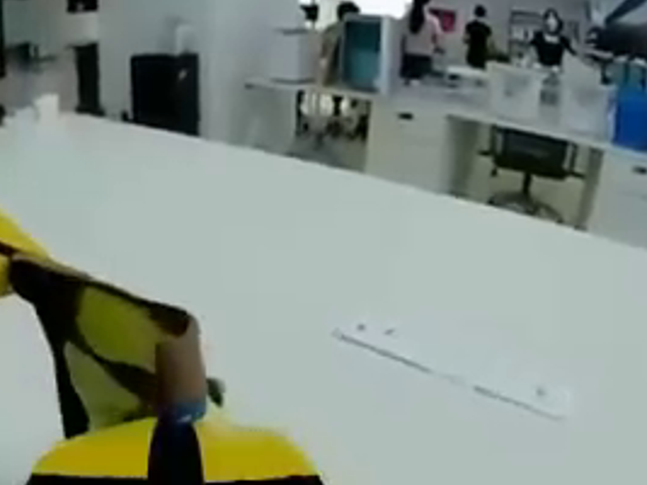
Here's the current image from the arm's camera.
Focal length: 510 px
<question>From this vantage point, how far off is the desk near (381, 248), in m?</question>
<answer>Approx. 0.844 metres.</answer>
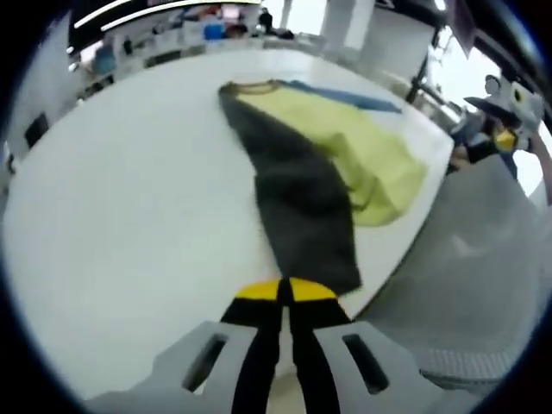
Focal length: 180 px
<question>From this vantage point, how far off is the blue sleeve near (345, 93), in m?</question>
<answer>Approx. 0.467 metres.</answer>
